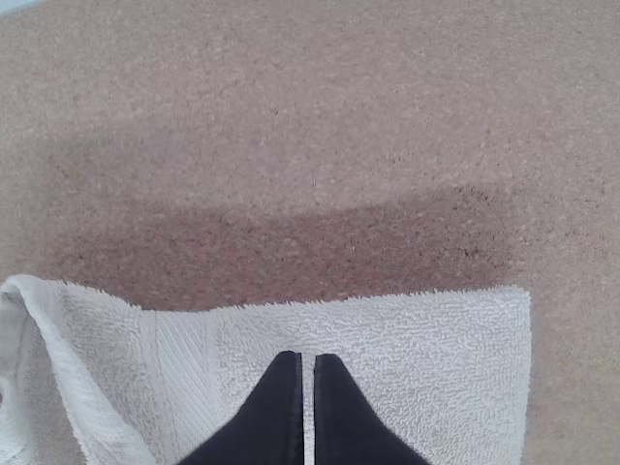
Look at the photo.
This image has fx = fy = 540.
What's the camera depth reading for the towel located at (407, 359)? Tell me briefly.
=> 19.1 centimeters from the camera.
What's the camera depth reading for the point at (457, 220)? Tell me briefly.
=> 20.9 centimeters from the camera.
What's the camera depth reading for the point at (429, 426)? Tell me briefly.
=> 19.3 centimeters from the camera.
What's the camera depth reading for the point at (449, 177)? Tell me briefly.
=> 20.7 centimeters from the camera.
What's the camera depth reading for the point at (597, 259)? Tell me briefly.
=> 21.5 centimeters from the camera.
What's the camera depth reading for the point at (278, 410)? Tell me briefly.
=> 6.8 centimeters from the camera.
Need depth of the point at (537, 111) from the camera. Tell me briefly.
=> Somewhere near 20.8 centimeters.
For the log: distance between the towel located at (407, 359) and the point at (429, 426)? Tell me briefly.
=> ~3.0 centimeters
